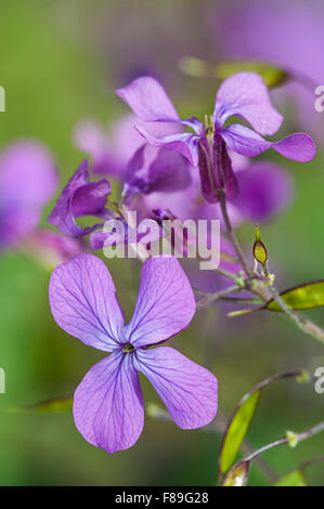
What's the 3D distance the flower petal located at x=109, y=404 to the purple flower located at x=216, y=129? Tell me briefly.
Best guess: 4.2 centimeters.

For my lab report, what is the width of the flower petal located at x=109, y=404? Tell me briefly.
1.0 centimeters wide.

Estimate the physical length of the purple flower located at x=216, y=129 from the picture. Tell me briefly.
Roughly 3.0 centimeters at its longest.

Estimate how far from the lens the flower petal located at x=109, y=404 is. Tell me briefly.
Maybe 13.1 centimeters.

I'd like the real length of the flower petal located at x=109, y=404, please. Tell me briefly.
Maybe 1.4 centimeters.

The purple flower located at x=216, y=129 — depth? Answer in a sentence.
It's roughly 13.9 centimeters from the lens.

